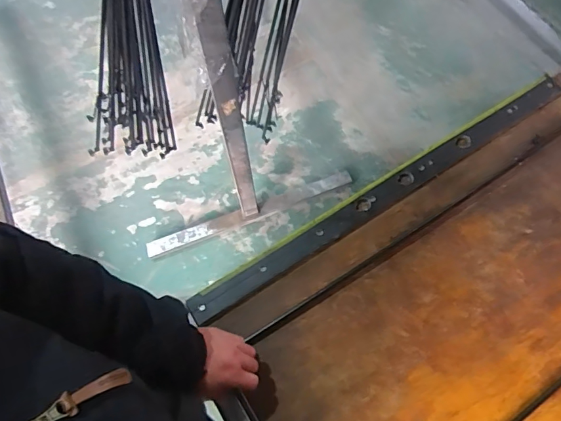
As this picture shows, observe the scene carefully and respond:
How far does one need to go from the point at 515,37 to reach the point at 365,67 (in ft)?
2.336

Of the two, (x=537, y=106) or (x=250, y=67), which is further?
(x=250, y=67)

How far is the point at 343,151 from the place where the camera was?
1.695 meters

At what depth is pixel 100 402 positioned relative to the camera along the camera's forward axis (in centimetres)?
27.3

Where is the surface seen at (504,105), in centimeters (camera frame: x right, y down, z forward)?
(46.4, -21.8, 86.2)

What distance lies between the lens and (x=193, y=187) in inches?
64.37

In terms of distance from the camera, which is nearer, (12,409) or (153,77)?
(12,409)

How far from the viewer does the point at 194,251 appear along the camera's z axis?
154.1 centimetres

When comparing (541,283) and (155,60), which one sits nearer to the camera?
(541,283)

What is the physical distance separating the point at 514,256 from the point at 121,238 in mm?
1273

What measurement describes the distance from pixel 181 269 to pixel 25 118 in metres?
0.934

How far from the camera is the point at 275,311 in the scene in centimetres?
71.3

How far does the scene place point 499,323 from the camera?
0.707 m

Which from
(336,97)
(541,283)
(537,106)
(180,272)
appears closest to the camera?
(541,283)

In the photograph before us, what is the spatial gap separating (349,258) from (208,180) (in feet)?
3.302

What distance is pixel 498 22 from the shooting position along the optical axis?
6.205 feet

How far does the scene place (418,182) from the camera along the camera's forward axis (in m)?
0.803

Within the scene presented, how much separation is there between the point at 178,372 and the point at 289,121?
1.333m

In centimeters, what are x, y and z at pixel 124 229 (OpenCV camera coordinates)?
(-56.1, 6.9, 156.7)

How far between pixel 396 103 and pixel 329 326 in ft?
4.367

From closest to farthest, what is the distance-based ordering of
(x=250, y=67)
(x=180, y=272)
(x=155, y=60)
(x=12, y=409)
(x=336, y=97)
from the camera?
(x=12, y=409) → (x=155, y=60) → (x=250, y=67) → (x=180, y=272) → (x=336, y=97)

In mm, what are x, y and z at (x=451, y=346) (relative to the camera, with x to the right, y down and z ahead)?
(279, 223, 695)

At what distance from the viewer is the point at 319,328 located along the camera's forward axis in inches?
27.82
